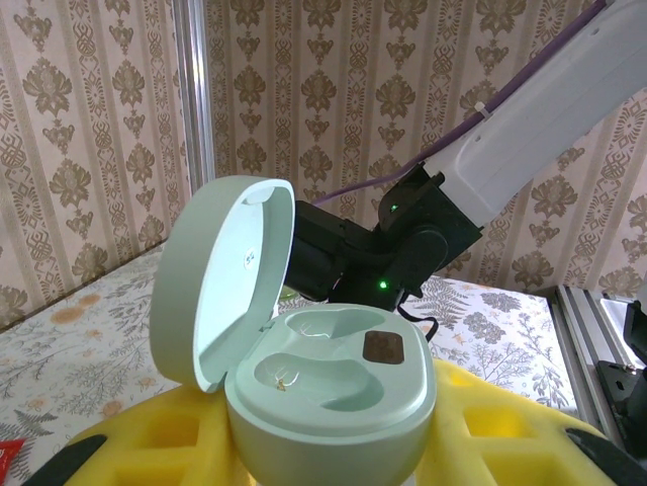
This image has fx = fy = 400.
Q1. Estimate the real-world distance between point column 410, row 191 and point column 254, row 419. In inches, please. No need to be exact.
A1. 11 inches.

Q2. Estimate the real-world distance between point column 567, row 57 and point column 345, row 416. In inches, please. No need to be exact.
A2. 11 inches.

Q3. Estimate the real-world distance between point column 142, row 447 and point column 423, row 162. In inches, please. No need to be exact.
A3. 12 inches.

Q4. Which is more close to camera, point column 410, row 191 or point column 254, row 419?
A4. Point column 254, row 419.

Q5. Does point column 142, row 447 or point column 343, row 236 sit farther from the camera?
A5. Point column 343, row 236.

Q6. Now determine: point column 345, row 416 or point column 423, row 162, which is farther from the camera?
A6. Point column 423, row 162.

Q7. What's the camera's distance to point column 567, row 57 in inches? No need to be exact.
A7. 10 inches.

